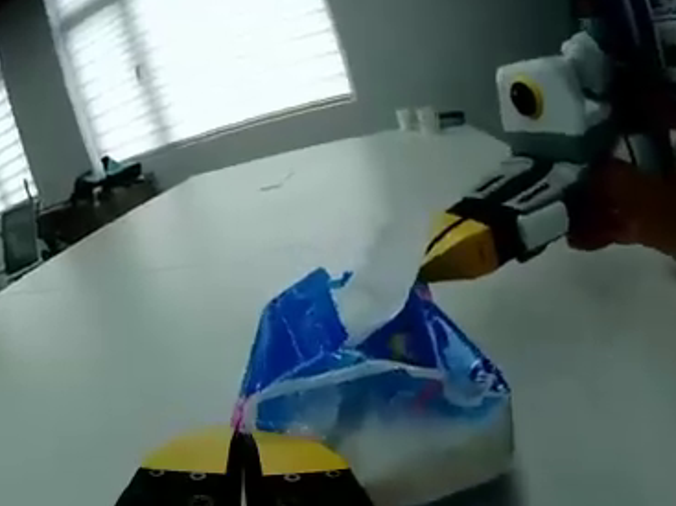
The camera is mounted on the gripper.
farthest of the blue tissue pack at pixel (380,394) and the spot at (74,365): spot at (74,365)
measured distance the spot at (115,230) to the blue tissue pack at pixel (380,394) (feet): 3.3
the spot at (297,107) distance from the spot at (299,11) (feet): 1.7
